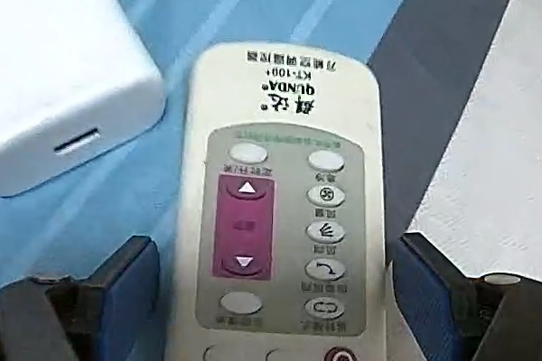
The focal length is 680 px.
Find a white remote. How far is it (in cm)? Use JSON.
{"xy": [279, 326], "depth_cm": 14.9}
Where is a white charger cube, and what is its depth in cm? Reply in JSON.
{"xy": [48, 78], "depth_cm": 15.7}
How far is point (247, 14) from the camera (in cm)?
20.5
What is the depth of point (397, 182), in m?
0.185
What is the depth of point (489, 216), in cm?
18.4
